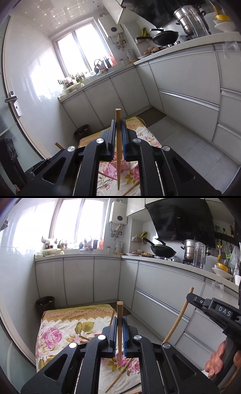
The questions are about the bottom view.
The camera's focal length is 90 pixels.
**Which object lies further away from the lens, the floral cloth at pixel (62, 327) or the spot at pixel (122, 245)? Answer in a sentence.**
It would be the spot at pixel (122, 245).

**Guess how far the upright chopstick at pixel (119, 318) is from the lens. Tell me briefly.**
Maybe 0.12 m.

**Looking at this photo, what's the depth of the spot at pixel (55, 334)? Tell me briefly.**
Around 0.43 m.

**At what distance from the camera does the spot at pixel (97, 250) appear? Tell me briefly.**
Close to 1.55 m.

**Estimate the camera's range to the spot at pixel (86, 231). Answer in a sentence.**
It's about 1.38 m away.

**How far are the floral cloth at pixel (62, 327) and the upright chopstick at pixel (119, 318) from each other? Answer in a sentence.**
I'd say 0.56 m.

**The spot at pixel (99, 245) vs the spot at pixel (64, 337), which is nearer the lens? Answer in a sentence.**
The spot at pixel (64, 337) is nearer the lens.

